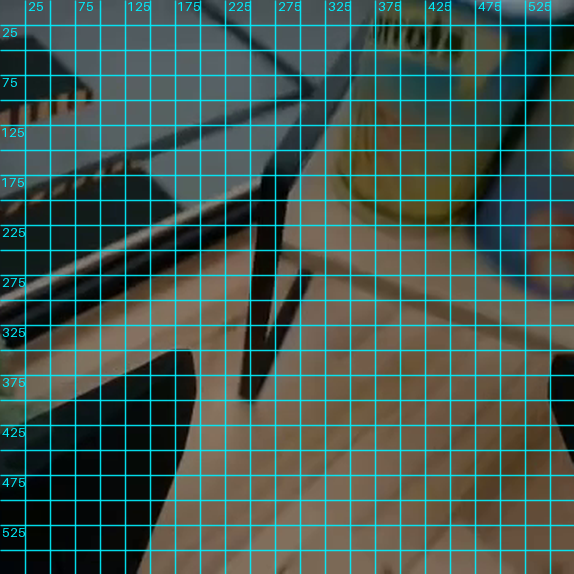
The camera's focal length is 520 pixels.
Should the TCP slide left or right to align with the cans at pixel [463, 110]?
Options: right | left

right

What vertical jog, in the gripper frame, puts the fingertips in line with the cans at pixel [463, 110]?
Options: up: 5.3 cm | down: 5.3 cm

up: 5.3 cm

